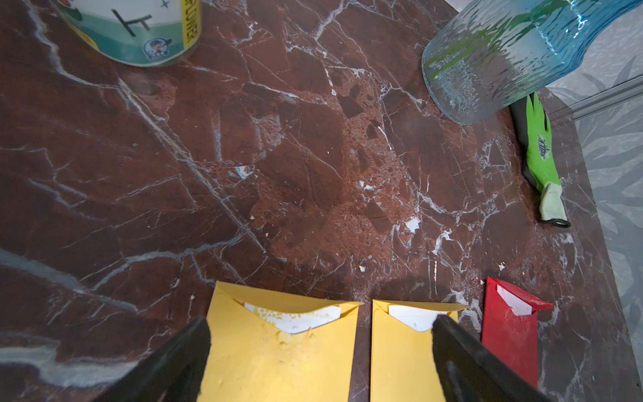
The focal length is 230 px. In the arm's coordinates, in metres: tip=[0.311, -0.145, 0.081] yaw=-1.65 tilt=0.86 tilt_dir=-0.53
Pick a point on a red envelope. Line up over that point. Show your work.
Red envelope: at (510, 325)
Spot straight below the gripper: (275, 305)
Error right in the picture ≈ 0.279 m
Error up in the picture ≈ -0.038 m
Picture right, in the arm's axes = (cos(yaw), sin(yaw)) = (cos(-1.65), sin(-1.65)) = (-0.079, -0.997)
Picture up, in the arm's axes = (-sin(yaw), cos(yaw)) = (0.997, -0.079)
Move = error right × picture right + error up × picture up = 0.279 × (-0.079, -0.997) + (-0.038) × (0.997, -0.079) = (-0.060, -0.275) m
Goal = tip + move = (0.311, -0.145) + (-0.060, -0.275) = (0.251, -0.420) m
Length of the move = √((-0.060)² + (-0.275)²) = 0.281 m
Lined up before the move (within 0.02 m)? 0.281 ≥ 0.02, so no
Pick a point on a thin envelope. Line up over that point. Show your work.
Thin envelope: at (266, 363)
Spot straight below the gripper: (275, 305)
Error right in the picture ≈ -0.004 m
Error up in the picture ≈ -0.031 m
Picture right, in the arm's axes = (cos(yaw), sin(yaw)) = (cos(-1.65), sin(-1.65)) = (-0.079, -0.997)
Picture up, in the arm's axes = (-sin(yaw), cos(yaw)) = (0.997, -0.079)
Move = error right × picture right + error up × picture up = -0.004 × (-0.079, -0.997) + (-0.031) × (0.997, -0.079) = (-0.031, 0.006) m
Goal = tip + move = (0.311, -0.145) + (-0.031, 0.006) = (0.280, -0.139) m
Length of the move = √((-0.031)² + 0.006²) = 0.032 m
Lined up before the move (within 0.02 m)? 0.032 ≥ 0.02, so no
